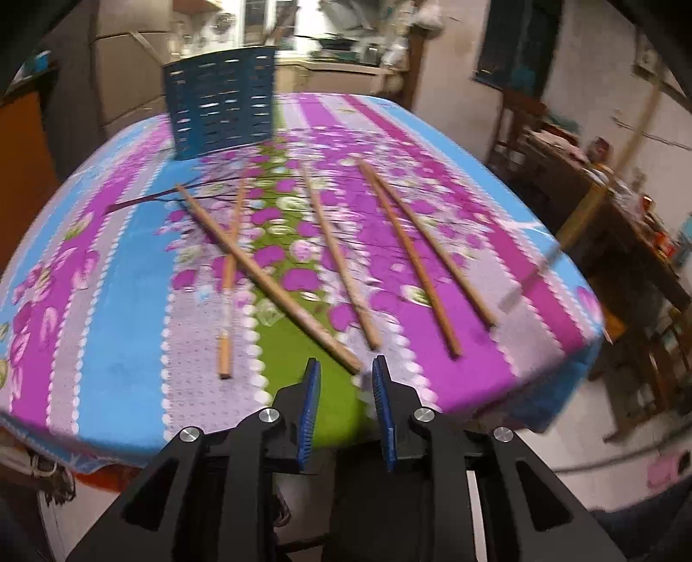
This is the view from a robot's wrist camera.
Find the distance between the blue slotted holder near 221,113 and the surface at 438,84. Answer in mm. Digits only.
1516
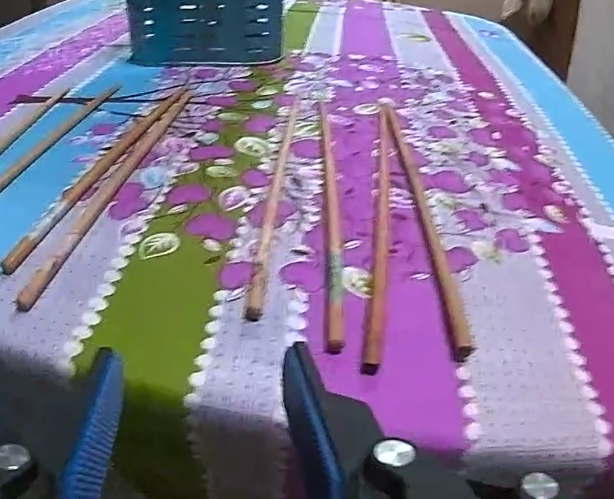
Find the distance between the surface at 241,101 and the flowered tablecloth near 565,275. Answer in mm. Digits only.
259
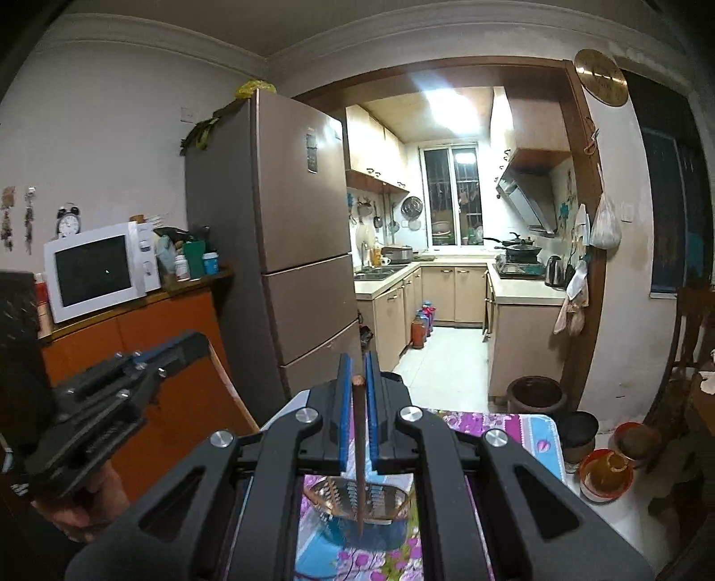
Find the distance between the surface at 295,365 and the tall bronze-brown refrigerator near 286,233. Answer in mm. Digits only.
510
